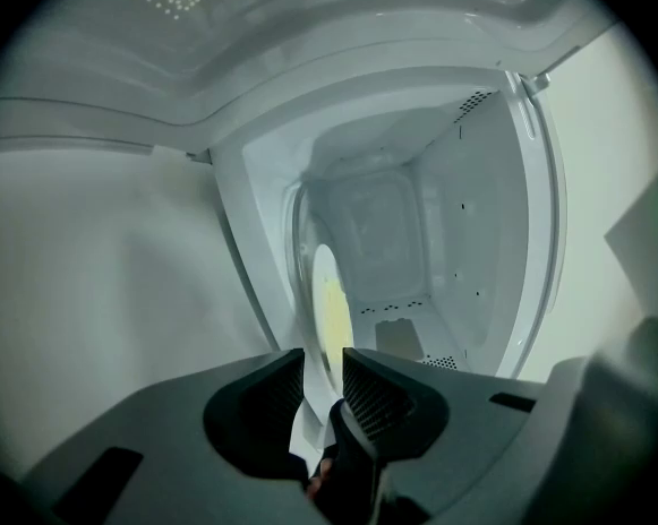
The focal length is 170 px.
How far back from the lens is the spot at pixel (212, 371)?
58 millimetres
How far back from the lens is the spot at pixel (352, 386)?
86 millimetres
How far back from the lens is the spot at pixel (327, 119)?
93 millimetres
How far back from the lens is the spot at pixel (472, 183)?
151 millimetres
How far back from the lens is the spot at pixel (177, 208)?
85 millimetres
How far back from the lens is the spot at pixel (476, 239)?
180 millimetres
